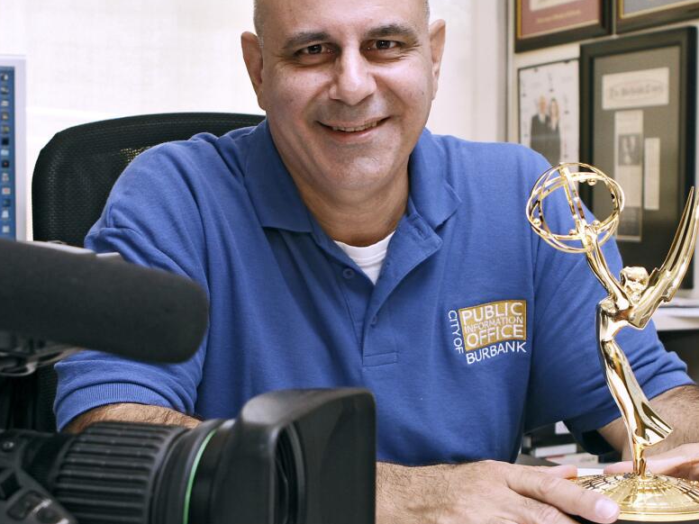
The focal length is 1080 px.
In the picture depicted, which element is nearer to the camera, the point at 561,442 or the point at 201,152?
the point at 201,152

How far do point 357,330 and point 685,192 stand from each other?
4.72ft

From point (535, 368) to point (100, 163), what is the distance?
61cm

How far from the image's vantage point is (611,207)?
2647mm

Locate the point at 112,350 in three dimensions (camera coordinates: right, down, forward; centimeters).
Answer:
(-10, 4, 46)

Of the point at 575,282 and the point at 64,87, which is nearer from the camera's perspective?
the point at 575,282

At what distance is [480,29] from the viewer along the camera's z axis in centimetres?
308

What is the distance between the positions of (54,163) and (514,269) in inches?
23.7

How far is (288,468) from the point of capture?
56 cm

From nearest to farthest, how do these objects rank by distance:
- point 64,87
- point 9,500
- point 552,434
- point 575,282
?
1. point 9,500
2. point 575,282
3. point 552,434
4. point 64,87

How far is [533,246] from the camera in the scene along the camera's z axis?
1.25 m

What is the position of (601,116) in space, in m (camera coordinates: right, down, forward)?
(0.61, -0.36, 2.67)

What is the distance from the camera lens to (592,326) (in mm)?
1224

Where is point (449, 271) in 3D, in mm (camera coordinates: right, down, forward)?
(112, 11, 1207)

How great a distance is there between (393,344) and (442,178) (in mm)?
233

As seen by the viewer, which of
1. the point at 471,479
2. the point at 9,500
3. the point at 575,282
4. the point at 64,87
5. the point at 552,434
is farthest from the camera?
the point at 64,87

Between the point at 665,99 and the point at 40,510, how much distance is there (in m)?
2.16

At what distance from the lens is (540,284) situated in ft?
4.11

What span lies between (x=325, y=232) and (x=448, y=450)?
0.90ft

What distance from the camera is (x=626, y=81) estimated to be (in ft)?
8.46

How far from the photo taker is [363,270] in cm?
119

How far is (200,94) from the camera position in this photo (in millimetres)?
2810
